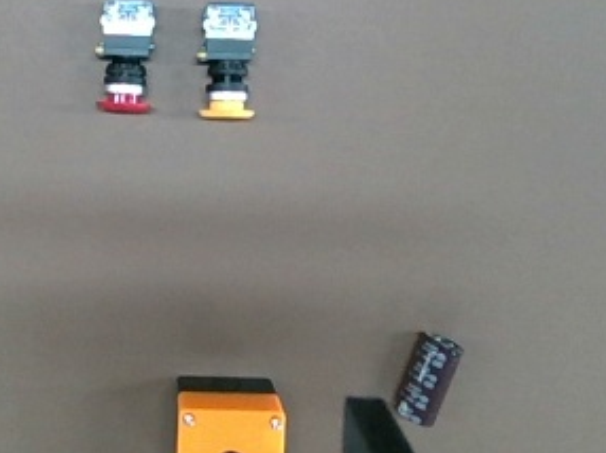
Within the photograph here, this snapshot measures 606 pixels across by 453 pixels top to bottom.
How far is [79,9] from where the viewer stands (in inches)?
22.03

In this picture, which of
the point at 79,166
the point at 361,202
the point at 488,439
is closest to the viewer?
the point at 79,166

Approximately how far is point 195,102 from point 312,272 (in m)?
0.153

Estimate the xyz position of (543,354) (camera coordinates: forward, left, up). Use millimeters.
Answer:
(669, -176, -94)

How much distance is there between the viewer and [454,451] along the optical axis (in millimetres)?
672

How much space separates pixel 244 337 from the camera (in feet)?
2.057

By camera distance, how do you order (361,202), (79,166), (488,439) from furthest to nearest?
(488,439)
(361,202)
(79,166)

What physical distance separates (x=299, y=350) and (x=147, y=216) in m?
0.152

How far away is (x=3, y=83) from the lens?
1.837 ft

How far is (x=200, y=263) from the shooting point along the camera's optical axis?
61.0cm

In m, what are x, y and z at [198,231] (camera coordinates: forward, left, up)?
(0.606, 0.078, -0.004)

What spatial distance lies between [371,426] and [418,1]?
505 millimetres

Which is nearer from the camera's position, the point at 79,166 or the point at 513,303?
the point at 79,166

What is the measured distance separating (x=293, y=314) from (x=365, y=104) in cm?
16.4

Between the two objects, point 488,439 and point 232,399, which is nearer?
point 232,399

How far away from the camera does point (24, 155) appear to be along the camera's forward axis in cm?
57.2

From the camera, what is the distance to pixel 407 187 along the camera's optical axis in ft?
2.056

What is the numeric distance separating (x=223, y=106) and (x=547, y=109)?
0.243m

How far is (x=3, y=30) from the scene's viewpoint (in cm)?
55.3

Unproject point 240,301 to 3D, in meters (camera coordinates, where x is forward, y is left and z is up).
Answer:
(0.621, 0.048, -0.055)

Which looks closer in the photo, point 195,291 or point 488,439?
point 195,291

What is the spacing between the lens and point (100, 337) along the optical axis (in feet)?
1.995

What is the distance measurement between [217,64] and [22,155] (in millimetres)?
157
